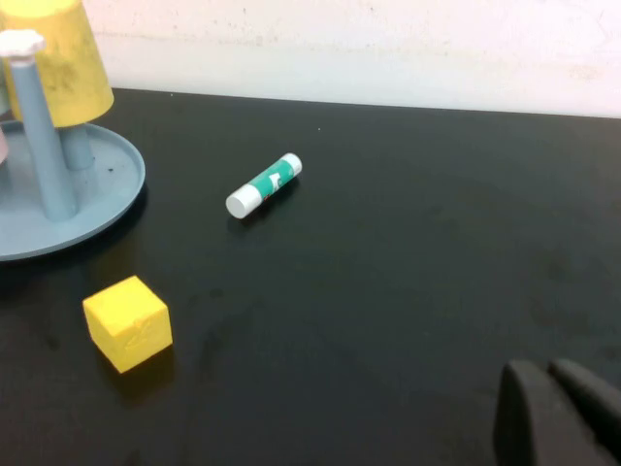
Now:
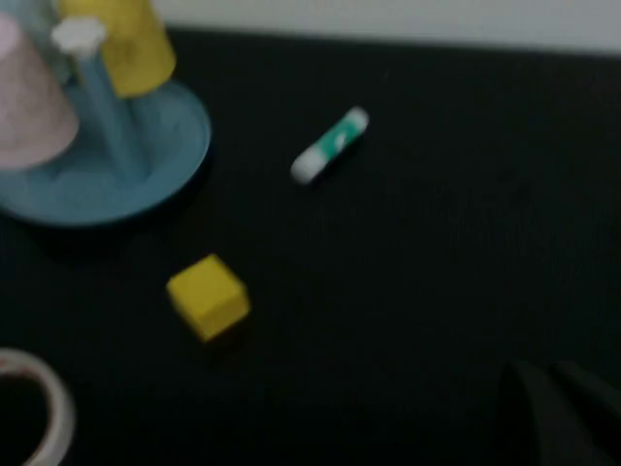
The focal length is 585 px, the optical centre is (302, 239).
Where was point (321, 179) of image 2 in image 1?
[257, 214]
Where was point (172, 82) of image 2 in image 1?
[108, 136]
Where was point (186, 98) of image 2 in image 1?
[122, 148]
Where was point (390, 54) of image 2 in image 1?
[324, 115]
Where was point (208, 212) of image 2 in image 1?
[137, 245]
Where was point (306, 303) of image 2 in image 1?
[238, 326]
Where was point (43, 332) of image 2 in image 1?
out of view
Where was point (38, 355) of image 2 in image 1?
out of view
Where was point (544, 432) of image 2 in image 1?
on the gripper
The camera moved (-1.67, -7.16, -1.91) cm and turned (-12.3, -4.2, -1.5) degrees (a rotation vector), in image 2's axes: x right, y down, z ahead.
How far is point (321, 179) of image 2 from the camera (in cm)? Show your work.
Match in image 1: (257, 214)
Lens distortion: small
With the camera's turn undone = (257, 214) rotated by (12.3, 4.2, 1.5) degrees = (302, 85)
Disparity in y = 85 − 179 = -94 px
Pixels from centre = 85 − 239 = -154 px
Depth = (focal length × move down − pixels from centre × move ahead) ÷ disparity = (585 × (-7.16) − (-154) × (-1.91)) ÷ (-94) = (-4188.6 − 294.14) ÷ (-94) = -4482.74 ÷ (-94) = 47.7 cm
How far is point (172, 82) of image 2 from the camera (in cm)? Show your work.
Match in image 1: (108, 136)
Lens distortion: small
With the camera's turn undone = (108, 136) rotated by (12.3, 4.2, 1.5) degrees = (148, -2)
Disparity in y = -2 − 82 = -84 px
Pixels from centre = -2 − 239 = -241 px
Depth = (focal length × move down − pixels from centre × move ahead) ÷ disparity = (585 × (-7.16) − (-241) × (-1.91)) ÷ (-84) = (-4188.6 − 460.31) ÷ (-84) = -4648.91 ÷ (-84) = 55.3 cm
